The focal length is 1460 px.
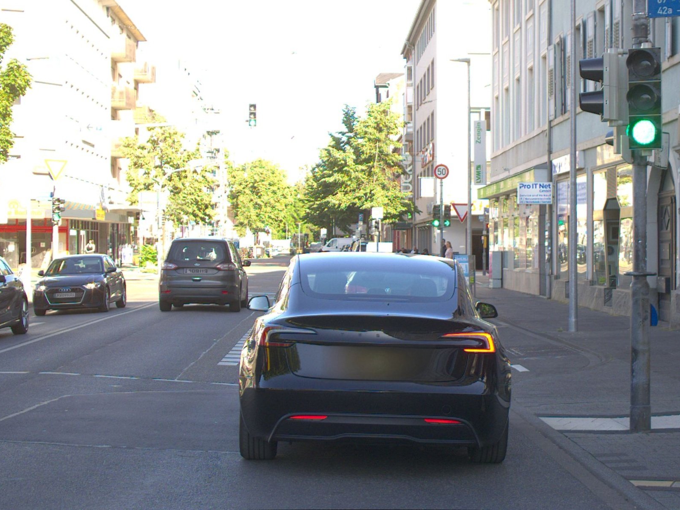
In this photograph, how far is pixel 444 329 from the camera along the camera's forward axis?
355 inches

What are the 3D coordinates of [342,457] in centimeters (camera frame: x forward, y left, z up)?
(893, -1, -123)

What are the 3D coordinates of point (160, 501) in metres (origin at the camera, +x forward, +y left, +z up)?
(8.78, 1.08, -1.47)

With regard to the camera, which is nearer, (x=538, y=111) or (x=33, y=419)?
(x=33, y=419)

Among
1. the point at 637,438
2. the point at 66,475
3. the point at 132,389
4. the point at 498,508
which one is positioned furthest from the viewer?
the point at 132,389

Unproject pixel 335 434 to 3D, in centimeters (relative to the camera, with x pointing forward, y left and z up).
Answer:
(890, 3, -109)

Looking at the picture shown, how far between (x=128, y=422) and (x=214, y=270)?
66.1ft

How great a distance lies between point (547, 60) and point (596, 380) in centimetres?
2865

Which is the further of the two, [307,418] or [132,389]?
[132,389]

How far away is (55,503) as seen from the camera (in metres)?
8.69

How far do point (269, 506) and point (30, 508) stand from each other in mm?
1402

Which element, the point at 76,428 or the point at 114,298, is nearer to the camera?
the point at 76,428

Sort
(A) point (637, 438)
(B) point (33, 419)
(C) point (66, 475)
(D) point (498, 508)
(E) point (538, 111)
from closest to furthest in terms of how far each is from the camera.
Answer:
(D) point (498, 508) → (C) point (66, 475) → (A) point (637, 438) → (B) point (33, 419) → (E) point (538, 111)

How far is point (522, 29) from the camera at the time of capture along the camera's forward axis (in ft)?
169

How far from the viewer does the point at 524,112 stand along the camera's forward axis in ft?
163

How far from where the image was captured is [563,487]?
31.1 feet

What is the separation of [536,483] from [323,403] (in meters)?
1.68

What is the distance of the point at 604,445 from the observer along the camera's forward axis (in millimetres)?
11429

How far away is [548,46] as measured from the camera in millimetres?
44153

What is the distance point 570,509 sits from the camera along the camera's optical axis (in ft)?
28.1

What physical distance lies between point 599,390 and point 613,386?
15.3 inches

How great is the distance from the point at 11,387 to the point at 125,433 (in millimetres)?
4408

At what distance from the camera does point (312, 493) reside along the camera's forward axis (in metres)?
9.07
